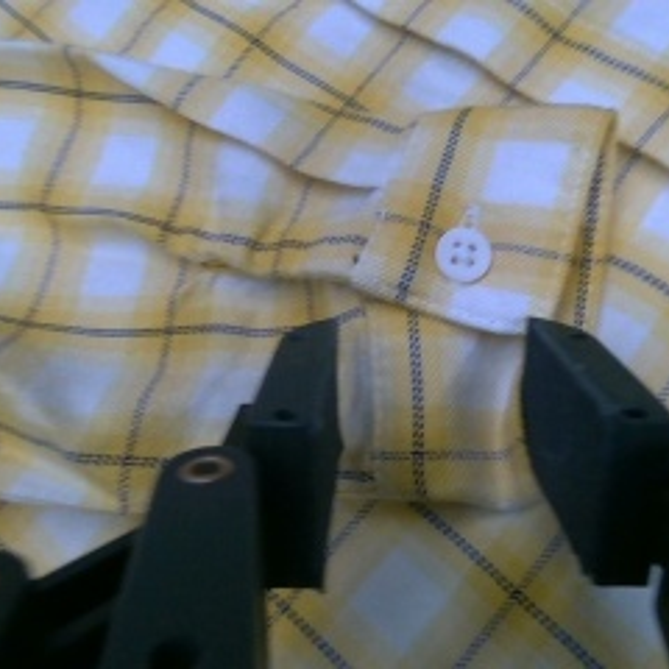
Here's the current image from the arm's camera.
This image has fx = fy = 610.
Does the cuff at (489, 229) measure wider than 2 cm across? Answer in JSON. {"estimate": true}
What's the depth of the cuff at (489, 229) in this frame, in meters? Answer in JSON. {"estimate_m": 0.114}
